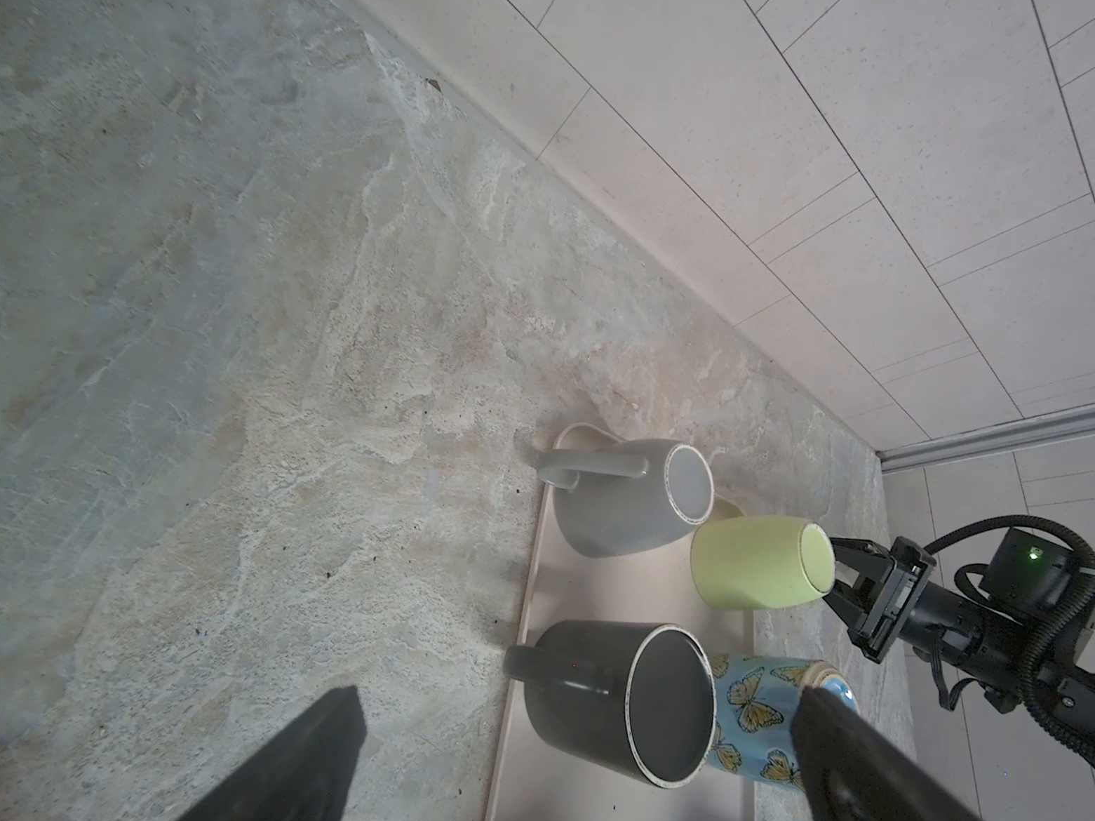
The light green mug located at (x=762, y=561) length?
A) 12.3 cm B) 19.1 cm
A
Range to the blue mug located at (x=757, y=684)?
A) 19.8 cm B) 64.9 cm C) 35.9 cm
C
Between the light green mug located at (x=762, y=561) and the beige tray located at (x=552, y=795), how far is it?
A) 88.9 cm B) 45.6 cm C) 23.4 cm D) 12.0 cm
C
